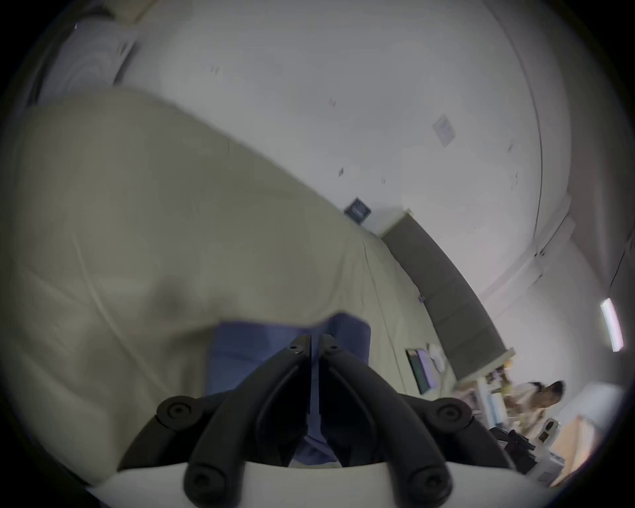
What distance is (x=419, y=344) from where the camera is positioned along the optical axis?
0.618 meters

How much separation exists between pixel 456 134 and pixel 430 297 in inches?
45.08

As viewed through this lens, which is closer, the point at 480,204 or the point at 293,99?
the point at 293,99

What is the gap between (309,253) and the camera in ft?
1.428

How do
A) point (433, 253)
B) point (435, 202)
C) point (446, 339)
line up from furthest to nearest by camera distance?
point (435, 202)
point (433, 253)
point (446, 339)

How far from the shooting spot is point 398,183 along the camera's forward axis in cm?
116.8

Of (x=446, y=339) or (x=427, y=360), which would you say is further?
(x=446, y=339)

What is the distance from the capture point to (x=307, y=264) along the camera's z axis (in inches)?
15.75

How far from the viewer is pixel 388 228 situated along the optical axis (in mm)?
1421

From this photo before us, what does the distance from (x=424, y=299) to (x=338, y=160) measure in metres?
0.943

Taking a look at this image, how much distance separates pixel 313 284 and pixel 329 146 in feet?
2.973

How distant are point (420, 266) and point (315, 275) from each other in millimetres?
897

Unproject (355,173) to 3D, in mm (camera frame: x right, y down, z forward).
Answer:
(236, -513, 1100)

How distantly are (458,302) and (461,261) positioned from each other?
1199 mm

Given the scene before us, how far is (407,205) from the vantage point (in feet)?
4.295

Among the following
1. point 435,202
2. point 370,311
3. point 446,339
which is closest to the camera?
point 370,311

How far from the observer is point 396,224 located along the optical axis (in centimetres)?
134.4

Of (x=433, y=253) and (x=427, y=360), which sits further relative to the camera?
(x=433, y=253)

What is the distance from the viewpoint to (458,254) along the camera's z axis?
1613 mm

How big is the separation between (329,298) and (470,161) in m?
1.592

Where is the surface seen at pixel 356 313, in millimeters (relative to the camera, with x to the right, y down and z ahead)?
(93, 142, 436)

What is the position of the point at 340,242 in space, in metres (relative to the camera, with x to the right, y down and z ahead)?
(0.081, -0.041, 0.649)

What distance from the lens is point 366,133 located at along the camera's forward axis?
0.920m
